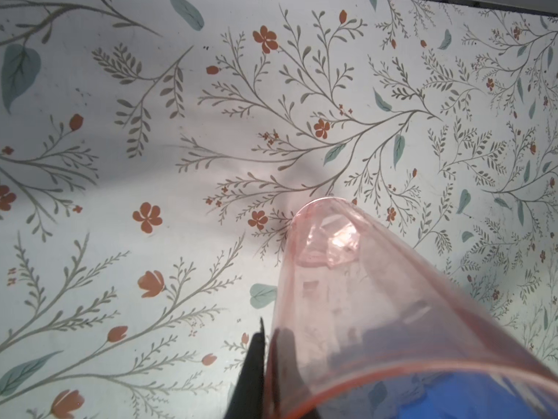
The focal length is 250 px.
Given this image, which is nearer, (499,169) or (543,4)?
(499,169)

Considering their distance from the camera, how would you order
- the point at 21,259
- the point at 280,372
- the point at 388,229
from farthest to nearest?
the point at 388,229 > the point at 21,259 > the point at 280,372

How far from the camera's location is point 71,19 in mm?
132

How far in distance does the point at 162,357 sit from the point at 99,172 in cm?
11.6

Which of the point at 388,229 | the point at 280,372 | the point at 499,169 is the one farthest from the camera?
the point at 499,169

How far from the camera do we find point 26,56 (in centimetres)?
12.5

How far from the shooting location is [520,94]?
0.340 meters

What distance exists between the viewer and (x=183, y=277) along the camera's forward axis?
0.537ft

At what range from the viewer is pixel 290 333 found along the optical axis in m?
0.125

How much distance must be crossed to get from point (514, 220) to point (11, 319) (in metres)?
0.511

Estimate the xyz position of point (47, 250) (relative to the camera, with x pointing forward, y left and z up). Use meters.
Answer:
(0.132, 0.128, -0.021)

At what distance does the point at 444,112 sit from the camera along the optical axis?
275 mm

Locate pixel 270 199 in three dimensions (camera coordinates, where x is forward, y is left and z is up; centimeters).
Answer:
(18.9, 0.7, 0.7)

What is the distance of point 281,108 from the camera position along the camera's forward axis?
0.190 metres

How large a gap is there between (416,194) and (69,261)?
291 millimetres

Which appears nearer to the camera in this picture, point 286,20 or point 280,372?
point 280,372

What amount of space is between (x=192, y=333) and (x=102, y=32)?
0.603ft

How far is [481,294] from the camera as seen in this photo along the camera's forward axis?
0.316 metres

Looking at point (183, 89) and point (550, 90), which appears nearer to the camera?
point (183, 89)

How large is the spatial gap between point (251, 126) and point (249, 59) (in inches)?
1.77

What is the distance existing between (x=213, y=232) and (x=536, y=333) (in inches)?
19.53

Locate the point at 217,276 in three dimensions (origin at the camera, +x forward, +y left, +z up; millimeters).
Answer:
(173, 44, -44)

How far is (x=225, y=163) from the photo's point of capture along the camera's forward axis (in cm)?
17.3
